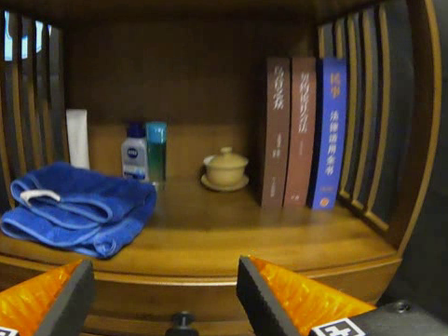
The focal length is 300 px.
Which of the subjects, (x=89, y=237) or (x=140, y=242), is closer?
(x=89, y=237)

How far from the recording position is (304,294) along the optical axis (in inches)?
4.32

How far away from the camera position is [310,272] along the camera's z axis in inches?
12.60

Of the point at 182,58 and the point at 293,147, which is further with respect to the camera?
the point at 182,58

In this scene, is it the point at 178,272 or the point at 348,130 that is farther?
the point at 348,130

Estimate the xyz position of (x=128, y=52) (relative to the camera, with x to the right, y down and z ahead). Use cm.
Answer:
(-18.4, -26.5, 54.7)

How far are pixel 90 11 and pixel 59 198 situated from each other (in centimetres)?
34.9

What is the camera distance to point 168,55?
556 mm

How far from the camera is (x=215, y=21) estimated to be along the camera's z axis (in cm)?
53.8

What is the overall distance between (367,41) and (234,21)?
27.8 centimetres

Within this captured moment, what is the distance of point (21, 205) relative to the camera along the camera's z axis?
336 mm

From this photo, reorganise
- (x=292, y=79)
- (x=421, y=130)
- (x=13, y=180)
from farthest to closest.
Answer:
(x=292, y=79) > (x=13, y=180) > (x=421, y=130)

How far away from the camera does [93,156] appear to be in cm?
61.3

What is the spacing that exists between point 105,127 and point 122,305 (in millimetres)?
428

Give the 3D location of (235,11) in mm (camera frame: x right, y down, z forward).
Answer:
(32, -313, 474)

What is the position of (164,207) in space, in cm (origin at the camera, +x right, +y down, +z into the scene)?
(-9.4, 7.4, 48.3)

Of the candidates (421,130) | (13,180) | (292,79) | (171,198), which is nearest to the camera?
(421,130)

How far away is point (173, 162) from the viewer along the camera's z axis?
0.628 meters

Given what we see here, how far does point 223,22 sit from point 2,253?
592mm

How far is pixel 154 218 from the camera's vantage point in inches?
17.39

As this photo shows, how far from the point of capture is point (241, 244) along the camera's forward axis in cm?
38.3

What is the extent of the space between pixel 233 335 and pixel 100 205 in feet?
0.801

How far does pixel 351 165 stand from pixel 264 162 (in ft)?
0.501
